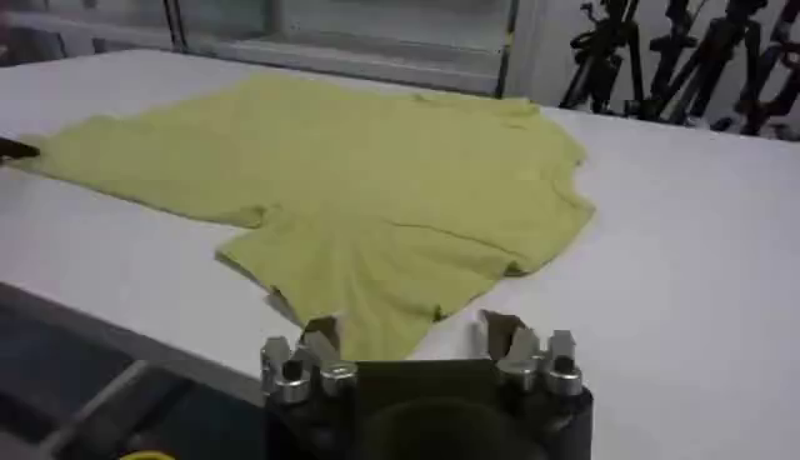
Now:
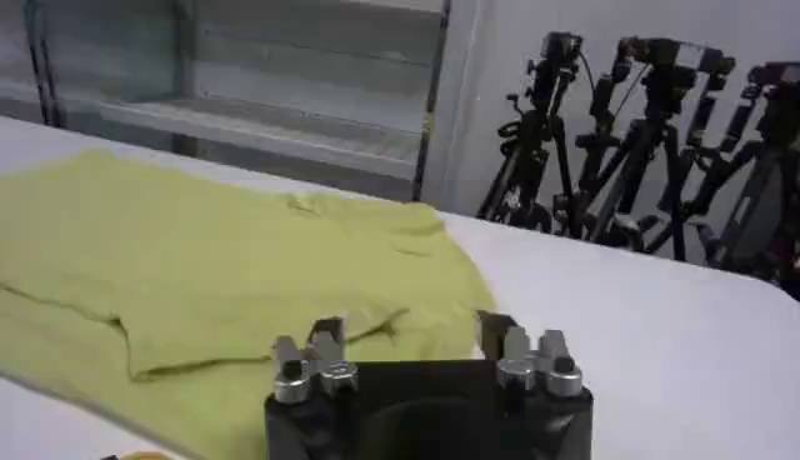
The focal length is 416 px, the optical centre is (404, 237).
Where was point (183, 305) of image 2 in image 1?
[384, 151]
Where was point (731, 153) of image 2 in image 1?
out of view
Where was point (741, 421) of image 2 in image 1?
[759, 207]
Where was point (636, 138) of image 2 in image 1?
[715, 37]
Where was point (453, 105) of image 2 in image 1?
[525, 21]
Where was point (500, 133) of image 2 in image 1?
[573, 44]
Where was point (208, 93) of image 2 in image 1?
[295, 28]
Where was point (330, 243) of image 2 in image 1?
[458, 122]
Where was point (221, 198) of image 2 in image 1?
[367, 98]
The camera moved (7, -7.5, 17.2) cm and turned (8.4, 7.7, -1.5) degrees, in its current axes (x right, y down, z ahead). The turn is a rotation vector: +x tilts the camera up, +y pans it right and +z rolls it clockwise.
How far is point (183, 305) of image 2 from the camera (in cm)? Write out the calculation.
Same point in image 1: (384, 151)
Lens distortion: small
Without the rotation = (384, 151) rotated by (-8.4, -7.7, 1.5) degrees = (330, 211)
Shift in x = 330 - 183 = 147 px
Pixels from centre = 330 - 404 = -74 px
Depth = (focal length * move right - pixels from centre * move ahead) / shift = (416 * 7 - (-74) * 17.2) / 147 = (2912 - (-1272.8)) / 147 = 4184.8 / 147 = 28.5 cm
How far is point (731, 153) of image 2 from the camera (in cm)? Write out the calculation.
Same point in image 1: out of view, so can't triangulate
Depth ~ 108.7 cm
